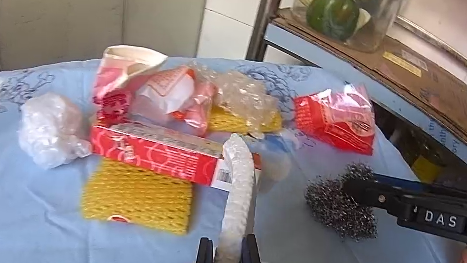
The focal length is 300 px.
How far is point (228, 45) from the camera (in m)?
1.080
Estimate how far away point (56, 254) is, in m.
0.176
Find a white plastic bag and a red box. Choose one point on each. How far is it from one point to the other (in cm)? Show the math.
White plastic bag: pixel (51, 121), depth ≈ 19.5 cm
Red box: pixel (159, 149), depth ≈ 22.2 cm
Offset across the image ≈ 8.4 cm
Depth offset = 22.2 - 19.5 = 2.7 cm
Distance = √(offset across the image² + depth offset²) = √(8.4² + 2.7²) = 8.8 cm
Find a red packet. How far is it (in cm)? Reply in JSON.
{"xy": [339, 119], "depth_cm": 32.2}
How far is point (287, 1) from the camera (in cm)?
54.4
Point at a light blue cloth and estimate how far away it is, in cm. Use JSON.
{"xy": [8, 261], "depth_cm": 16.0}
